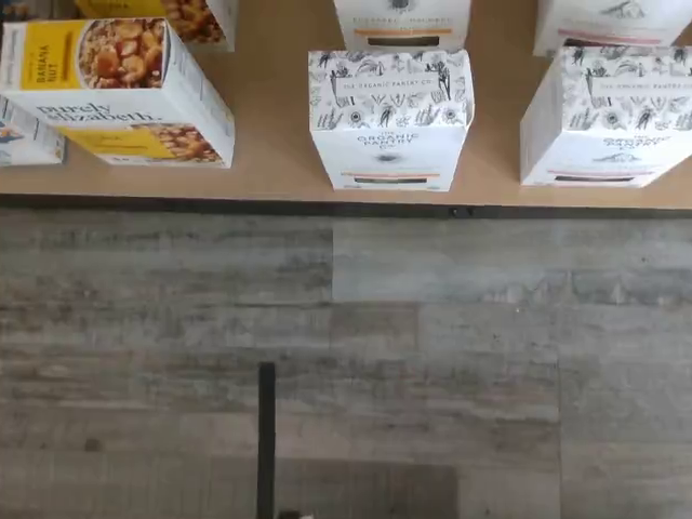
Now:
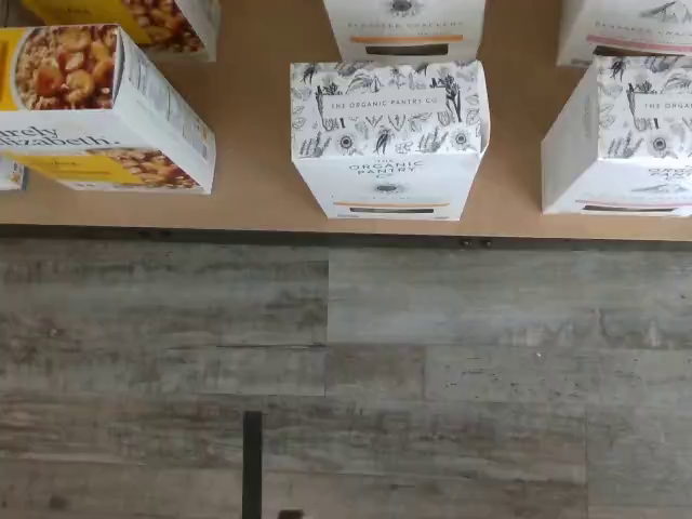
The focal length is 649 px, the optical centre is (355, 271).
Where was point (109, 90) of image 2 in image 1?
[159, 72]
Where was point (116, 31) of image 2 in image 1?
[163, 24]
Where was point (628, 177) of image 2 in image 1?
[589, 148]
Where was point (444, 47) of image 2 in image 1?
[436, 39]
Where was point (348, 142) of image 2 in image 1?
[357, 116]
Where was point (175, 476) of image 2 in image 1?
[198, 419]
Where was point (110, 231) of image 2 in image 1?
[140, 202]
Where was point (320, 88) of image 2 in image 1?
[334, 71]
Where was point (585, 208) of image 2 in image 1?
[556, 178]
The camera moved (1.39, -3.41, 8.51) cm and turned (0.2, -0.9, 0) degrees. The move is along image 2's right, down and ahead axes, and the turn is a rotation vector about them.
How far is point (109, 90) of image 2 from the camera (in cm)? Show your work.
Match in image 1: (159, 72)
Lens distortion: small
Corrected for the turn = (159, 72) rotated by (-0.2, 0.9, 0) degrees = (170, 75)
Parallax in x = 170 - 109 = 61 px
Pixels from centre = 170 - 355 = -185 px
Depth = (focal length × move right - pixels from centre × move ahead) / parallax = (649 × 1.39 - (-185) × 8.51) / 61 = (902.11 - (-1574.35)) / 61 = 2476.46 / 61 = 40.6 cm
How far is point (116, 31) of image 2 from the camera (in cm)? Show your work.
Match in image 1: (163, 24)
Lens distortion: small
Corrected for the turn = (163, 24) rotated by (-0.2, 0.9, 0) degrees = (174, 28)
Parallax in x = 174 - 116 = 58 px
Pixels from centre = 174 - 355 = -181 px
Depth = (focal length × move right - pixels from centre × move ahead) / parallax = (649 × 1.39 - (-181) × 8.51) / 58 = (902.11 - (-1540.31)) / 58 = 2442.42 / 58 = 42.1 cm
